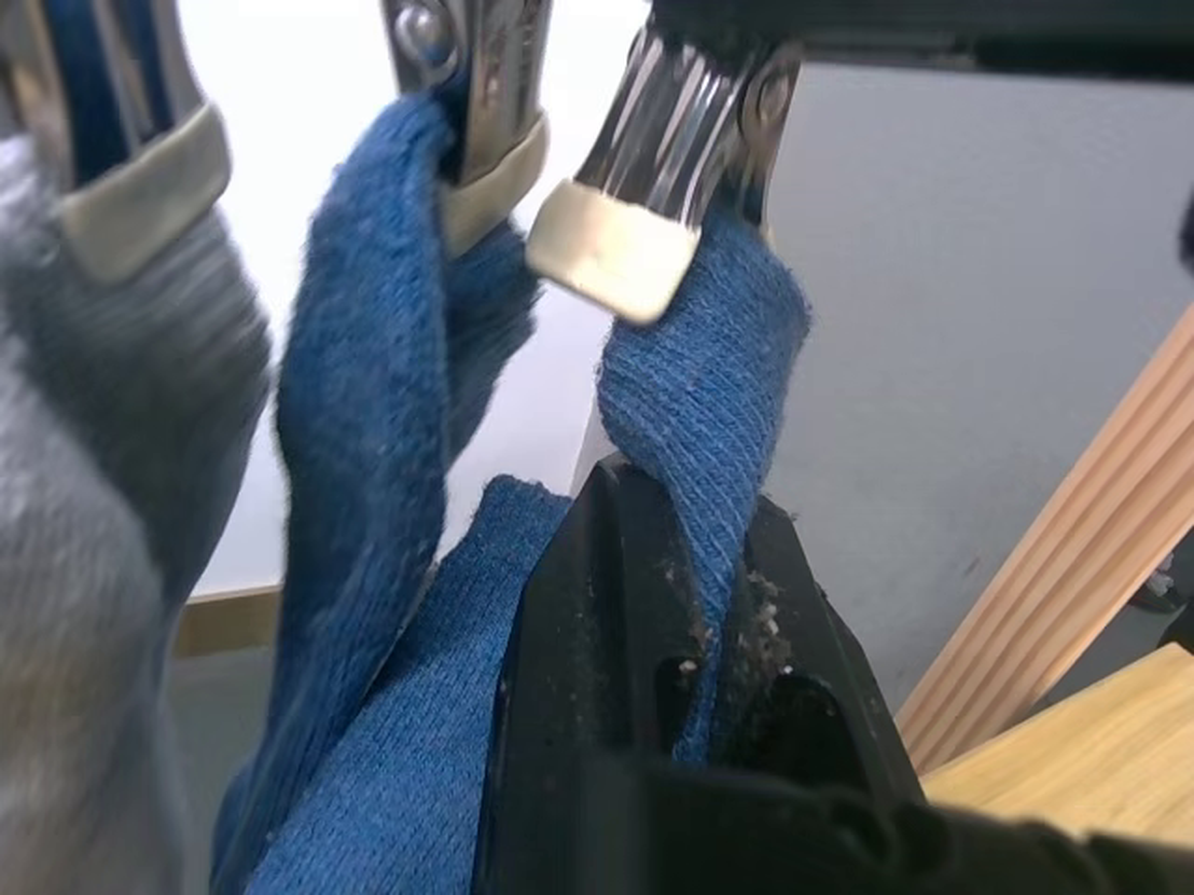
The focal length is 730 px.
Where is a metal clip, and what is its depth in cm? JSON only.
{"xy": [694, 122], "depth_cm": 7.1}
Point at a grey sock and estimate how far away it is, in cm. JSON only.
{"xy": [135, 383], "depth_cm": 9.9}
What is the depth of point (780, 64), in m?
0.070
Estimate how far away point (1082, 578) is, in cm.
34.1
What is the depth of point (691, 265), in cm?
7.7
